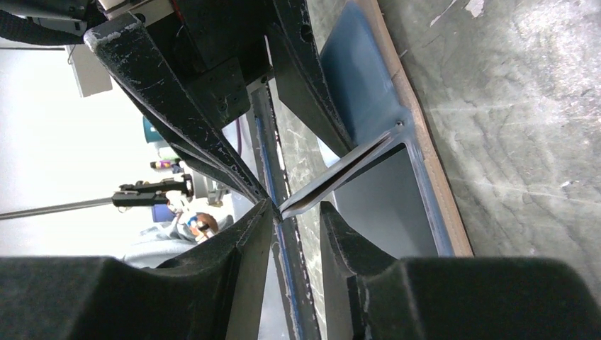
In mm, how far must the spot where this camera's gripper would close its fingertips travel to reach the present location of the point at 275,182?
242

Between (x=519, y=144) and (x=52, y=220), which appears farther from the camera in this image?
(x=52, y=220)

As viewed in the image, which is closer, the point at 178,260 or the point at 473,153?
the point at 178,260

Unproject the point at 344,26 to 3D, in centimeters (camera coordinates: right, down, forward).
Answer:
(2.1, -7.7, 16.7)

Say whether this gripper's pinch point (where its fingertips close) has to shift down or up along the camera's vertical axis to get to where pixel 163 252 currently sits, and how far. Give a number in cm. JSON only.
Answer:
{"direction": "down", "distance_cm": 29.4}

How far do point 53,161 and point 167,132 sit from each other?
10.018ft

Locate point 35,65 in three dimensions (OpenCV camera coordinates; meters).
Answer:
(-2.271, -0.864, 2.550)

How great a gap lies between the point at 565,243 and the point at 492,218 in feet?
0.077

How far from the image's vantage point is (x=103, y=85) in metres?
0.900

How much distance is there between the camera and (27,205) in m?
2.403

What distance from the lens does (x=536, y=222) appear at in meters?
0.099

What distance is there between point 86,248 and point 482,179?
9.916ft

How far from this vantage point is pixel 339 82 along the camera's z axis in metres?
0.184

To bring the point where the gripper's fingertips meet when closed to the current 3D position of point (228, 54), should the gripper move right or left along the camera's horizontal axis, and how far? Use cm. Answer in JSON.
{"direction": "left", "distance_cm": 3.8}

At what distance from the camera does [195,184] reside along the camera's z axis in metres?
1.086

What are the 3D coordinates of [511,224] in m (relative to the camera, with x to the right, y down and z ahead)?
(0.072, 0.020, 0.107)

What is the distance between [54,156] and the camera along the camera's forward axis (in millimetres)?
2492

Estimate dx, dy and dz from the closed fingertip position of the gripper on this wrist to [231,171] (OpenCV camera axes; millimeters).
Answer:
(-33, -17, 10)

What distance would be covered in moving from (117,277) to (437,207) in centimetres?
13.1

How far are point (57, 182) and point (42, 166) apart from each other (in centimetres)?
16.9

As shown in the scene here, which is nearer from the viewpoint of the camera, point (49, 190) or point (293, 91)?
point (293, 91)

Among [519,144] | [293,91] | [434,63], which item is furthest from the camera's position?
[293,91]

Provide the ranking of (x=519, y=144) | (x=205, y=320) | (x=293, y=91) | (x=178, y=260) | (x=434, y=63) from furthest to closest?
(x=293, y=91), (x=434, y=63), (x=519, y=144), (x=178, y=260), (x=205, y=320)

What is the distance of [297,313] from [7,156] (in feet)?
10.268

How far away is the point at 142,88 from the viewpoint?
0.130m

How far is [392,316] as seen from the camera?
35 millimetres

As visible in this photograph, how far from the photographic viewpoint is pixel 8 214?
7.729 feet
